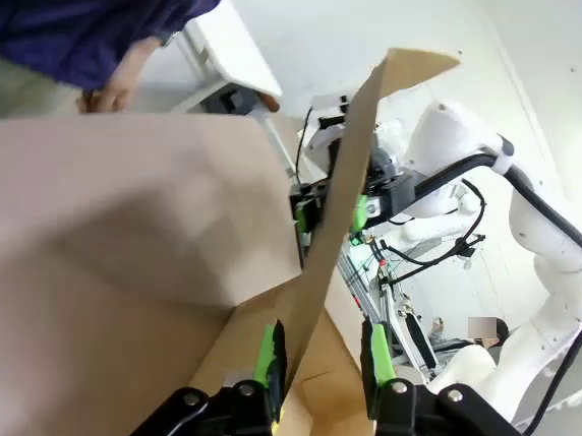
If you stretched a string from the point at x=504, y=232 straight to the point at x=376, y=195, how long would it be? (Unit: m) 3.301 m
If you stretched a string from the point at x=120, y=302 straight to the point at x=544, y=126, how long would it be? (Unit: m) 3.520 m
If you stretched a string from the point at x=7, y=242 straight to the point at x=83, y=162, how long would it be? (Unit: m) 0.113 m
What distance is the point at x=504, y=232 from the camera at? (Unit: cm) 310.3 cm
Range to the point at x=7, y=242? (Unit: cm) 18.3 cm
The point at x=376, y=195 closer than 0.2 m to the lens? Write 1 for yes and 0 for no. 0
